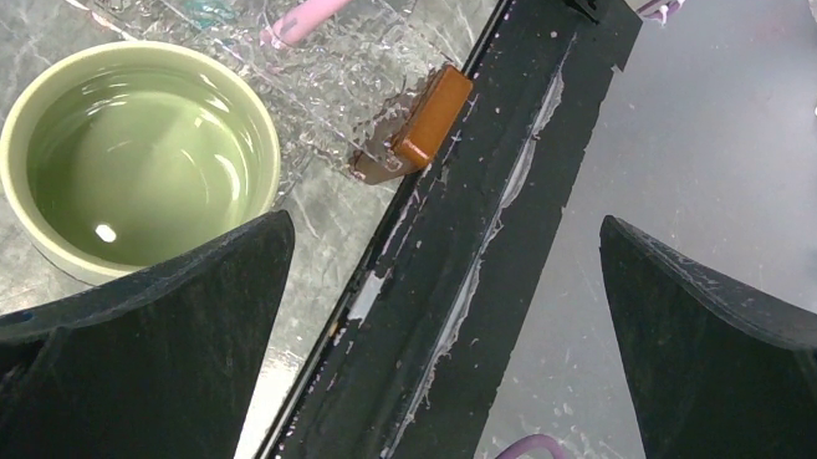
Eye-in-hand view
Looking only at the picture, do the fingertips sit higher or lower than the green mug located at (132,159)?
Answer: The fingertips are lower in the picture.
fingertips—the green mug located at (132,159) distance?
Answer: It's 19.9 centimetres.
